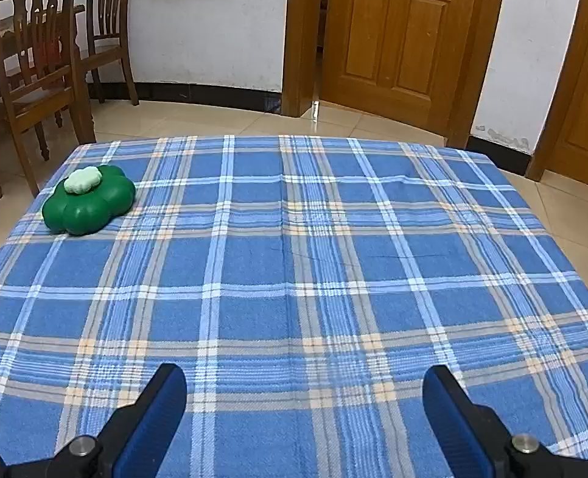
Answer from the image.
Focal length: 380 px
**depth from camera for pixel (192, 106)
Answer in cm. Roughly is fine. Reply in plain English.**
As far as I can tell, pixel (192, 106) is 209 cm from the camera.

**Not the pixel distance, the real one: how far is the blue plaid tablecloth at (288, 257) from pixel (553, 246) (cm)? Roughly is fine. Reply in plain English.**
The segment joining the blue plaid tablecloth at (288, 257) and pixel (553, 246) has a length of 27 cm.

**So how far away from us is the pale lid at (83, 179) in this picture (cm)? Roughly is fine. Reply in plain English.**
In this image, the depth of the pale lid at (83, 179) is roughly 31 cm.

**For this image, is the blue plaid tablecloth at (288, 257) less than 12 cm away from the camera?**
no

**Measure the straight-line distance from pixel (320, 421) to the pale lid at (83, 179). Answer in cm. Roughly is fine. Reply in plain English.**
The Euclidean distance from pixel (320, 421) to the pale lid at (83, 179) measures 29 cm.

